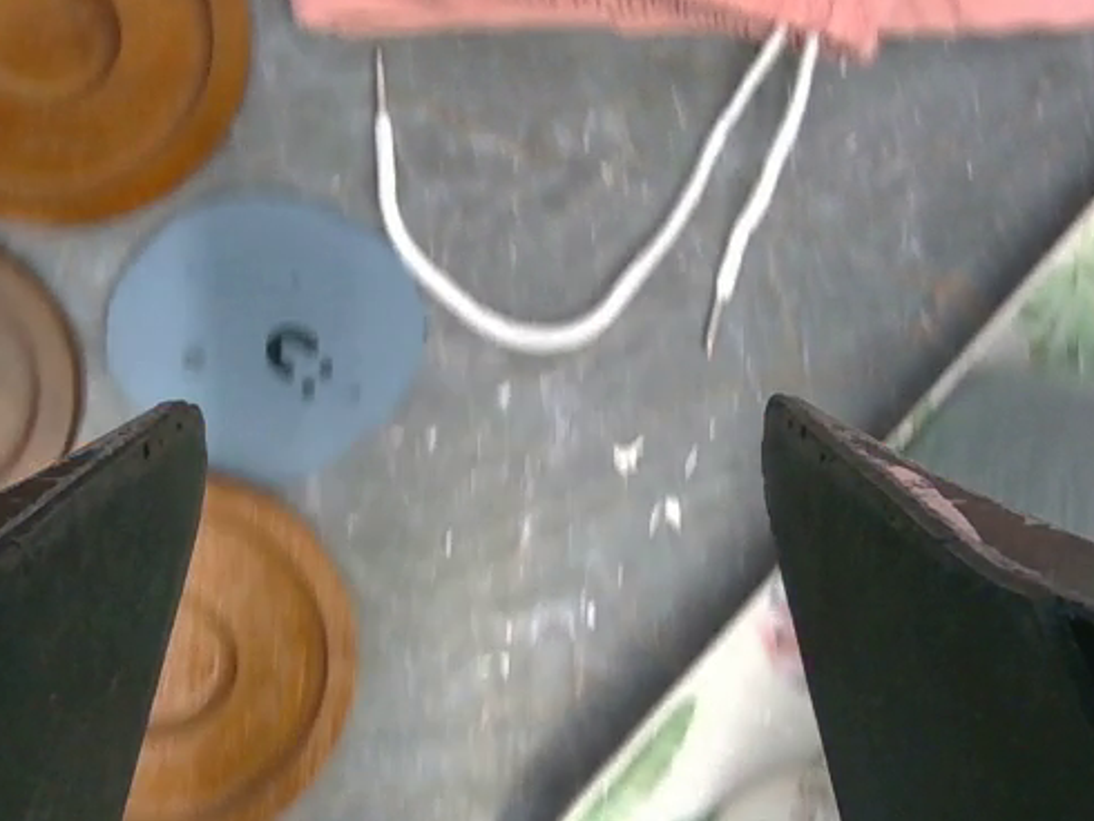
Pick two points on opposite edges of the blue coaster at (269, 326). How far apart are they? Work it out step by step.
Physical size ≈ 8.4 cm
Edges: (155, 237), (381, 422)
Size in the image = √((381 − 155)² + (422 − 237)²) = 292 px
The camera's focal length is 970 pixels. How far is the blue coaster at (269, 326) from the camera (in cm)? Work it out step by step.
Distance = focal length × physical size / size in the image = 970 × 8.4 / 292 = 27.9 cm
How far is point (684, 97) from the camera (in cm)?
31.9
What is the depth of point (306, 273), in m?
0.283
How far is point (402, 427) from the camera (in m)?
0.293
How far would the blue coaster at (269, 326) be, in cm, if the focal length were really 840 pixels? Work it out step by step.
Distance = focal length × physical size / size in the image = 840 × 8.4 / 292 = 24.2 cm
